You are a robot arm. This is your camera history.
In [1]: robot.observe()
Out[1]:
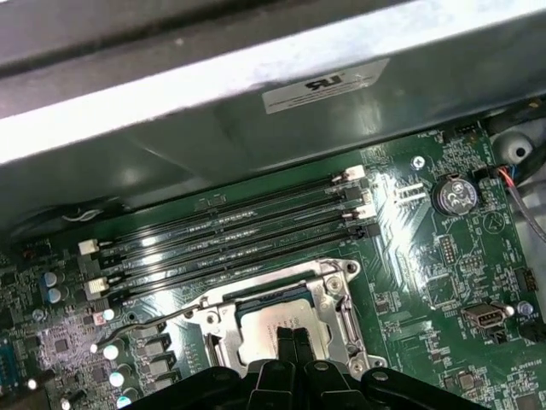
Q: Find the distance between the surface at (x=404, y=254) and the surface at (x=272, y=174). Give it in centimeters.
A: ~8.6 centimeters.
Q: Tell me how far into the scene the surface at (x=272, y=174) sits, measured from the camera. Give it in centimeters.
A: ~18.9 centimeters.
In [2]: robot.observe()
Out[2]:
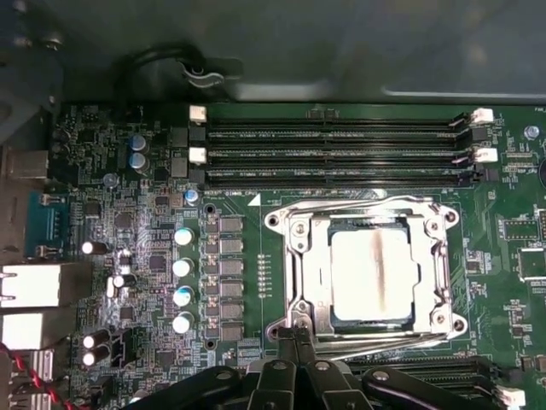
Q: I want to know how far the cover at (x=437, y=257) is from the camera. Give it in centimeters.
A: ~17.0 centimeters.
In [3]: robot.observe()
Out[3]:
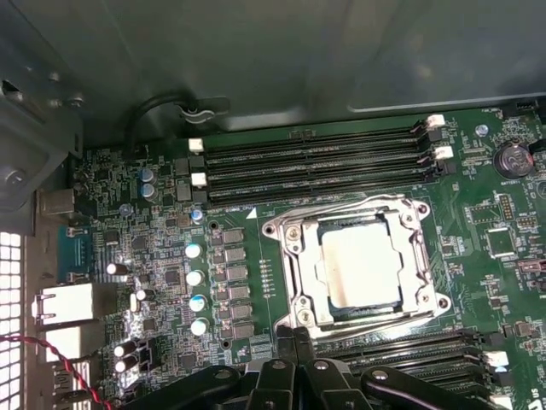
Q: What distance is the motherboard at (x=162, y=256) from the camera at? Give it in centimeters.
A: ~19.2 centimeters.
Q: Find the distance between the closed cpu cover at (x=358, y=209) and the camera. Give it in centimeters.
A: ~20.0 centimeters.
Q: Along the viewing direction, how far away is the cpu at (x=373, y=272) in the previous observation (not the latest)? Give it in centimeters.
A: ~16.5 centimeters.
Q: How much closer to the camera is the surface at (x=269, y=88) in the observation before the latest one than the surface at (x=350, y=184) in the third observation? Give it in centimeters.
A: 3.1 centimeters.
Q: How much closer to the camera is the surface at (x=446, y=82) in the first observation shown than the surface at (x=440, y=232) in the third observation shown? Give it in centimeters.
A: 9.3 centimeters.
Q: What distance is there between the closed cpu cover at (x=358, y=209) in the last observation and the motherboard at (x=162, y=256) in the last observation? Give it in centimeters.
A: ~11.7 centimeters.
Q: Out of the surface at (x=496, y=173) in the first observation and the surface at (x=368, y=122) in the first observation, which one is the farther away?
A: The surface at (x=496, y=173) in the first observation.
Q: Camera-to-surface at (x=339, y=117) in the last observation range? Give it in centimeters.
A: ~21.4 centimeters.
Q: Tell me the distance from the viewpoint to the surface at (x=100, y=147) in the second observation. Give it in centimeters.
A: ~17.2 centimeters.
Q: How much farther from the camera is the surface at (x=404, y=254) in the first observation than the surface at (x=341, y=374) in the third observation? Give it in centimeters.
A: 8.5 centimeters.
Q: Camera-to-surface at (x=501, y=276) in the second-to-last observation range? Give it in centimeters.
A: ~17.7 centimeters.
